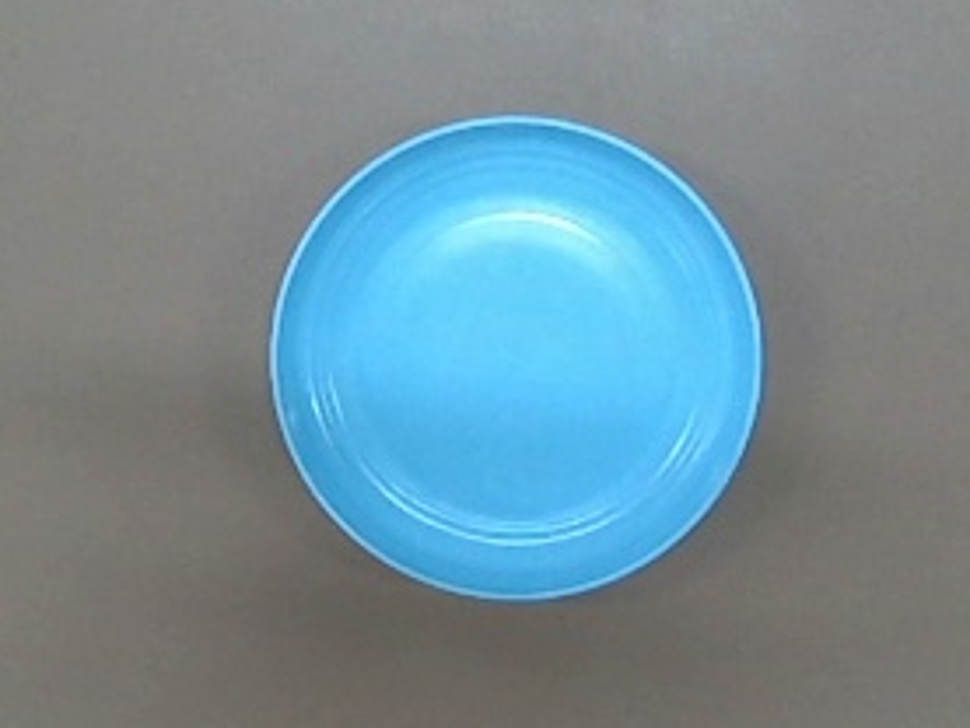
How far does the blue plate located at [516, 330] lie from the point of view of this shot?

0.563 m

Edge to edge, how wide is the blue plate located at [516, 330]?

0.196 m

